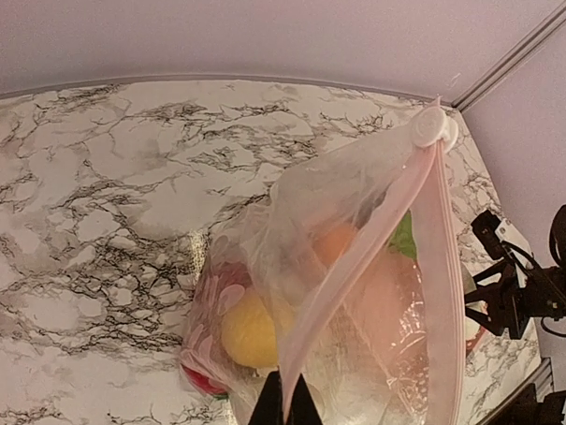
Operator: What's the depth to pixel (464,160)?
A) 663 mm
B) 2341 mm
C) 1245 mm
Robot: A) 663 mm
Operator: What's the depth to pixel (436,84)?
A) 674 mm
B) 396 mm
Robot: A) 674 mm
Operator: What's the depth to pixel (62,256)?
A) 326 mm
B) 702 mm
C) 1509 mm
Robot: A) 326 mm
